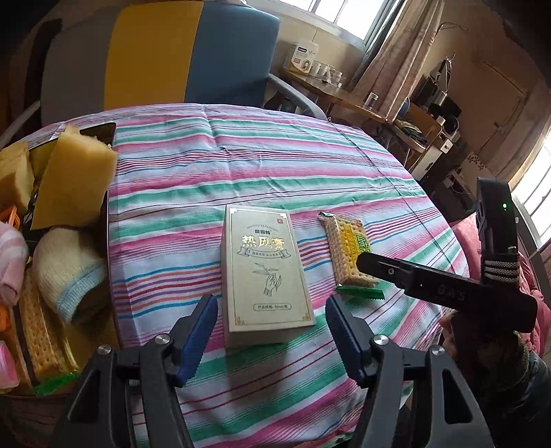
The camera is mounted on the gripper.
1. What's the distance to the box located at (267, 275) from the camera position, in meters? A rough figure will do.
It's roughly 0.13m from the lens.
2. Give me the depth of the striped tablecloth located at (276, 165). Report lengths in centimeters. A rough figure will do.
I'd estimate 30cm.
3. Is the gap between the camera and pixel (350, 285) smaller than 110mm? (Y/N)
N
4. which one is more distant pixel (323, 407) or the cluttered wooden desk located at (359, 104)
That would be the cluttered wooden desk located at (359, 104).
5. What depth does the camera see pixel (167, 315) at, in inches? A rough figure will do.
I'd estimate 5in.
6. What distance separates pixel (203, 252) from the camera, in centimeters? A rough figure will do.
Looks like 18cm.
